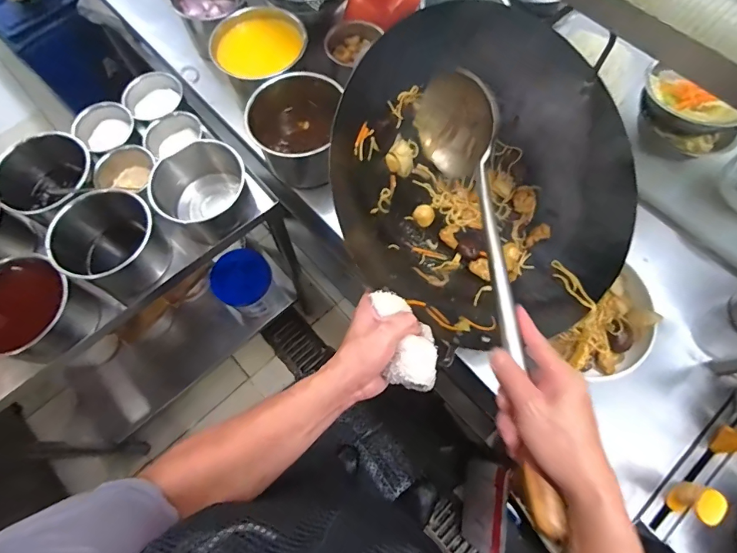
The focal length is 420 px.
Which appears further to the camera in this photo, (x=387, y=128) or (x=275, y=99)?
(x=275, y=99)

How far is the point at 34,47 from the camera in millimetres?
1533

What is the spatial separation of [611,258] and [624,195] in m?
0.10

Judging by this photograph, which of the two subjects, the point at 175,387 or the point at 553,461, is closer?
the point at 553,461

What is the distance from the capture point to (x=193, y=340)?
1.43 meters

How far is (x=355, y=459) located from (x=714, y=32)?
52.28 inches

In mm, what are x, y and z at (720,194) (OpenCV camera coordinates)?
(615, -143, 751)

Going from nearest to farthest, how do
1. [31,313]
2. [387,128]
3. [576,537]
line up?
[576,537], [387,128], [31,313]

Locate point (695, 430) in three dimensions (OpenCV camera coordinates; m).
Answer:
(0.503, 0.237, 0.665)

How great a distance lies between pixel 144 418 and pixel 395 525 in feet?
2.75

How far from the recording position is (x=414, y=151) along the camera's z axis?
63.0 cm

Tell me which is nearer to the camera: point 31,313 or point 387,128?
point 387,128

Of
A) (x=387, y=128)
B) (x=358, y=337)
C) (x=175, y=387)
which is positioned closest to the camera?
(x=358, y=337)

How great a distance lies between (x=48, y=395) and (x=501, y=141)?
171.2 centimetres

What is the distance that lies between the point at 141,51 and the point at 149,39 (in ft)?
1.21

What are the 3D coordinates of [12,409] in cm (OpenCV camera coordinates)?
(-90.5, 33.8, 106.1)

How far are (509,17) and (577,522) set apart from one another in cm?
61.5

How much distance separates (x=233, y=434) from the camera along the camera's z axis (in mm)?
426

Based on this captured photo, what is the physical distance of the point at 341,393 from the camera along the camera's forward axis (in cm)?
44.3

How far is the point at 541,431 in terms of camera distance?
36.2 cm

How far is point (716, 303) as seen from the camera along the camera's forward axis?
29.33 inches

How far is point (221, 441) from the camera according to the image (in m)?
0.42

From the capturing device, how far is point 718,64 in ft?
2.27
